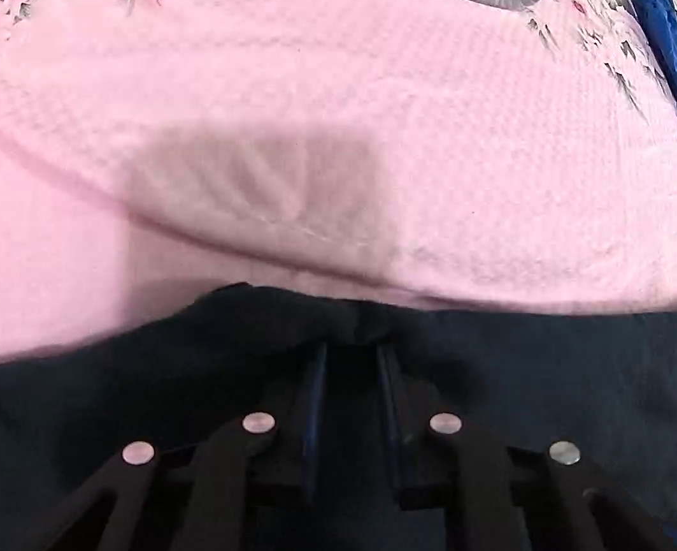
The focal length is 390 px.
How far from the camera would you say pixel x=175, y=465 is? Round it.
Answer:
7 cm
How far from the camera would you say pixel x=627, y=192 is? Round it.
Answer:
20 cm
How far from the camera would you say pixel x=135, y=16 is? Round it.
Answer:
14 cm
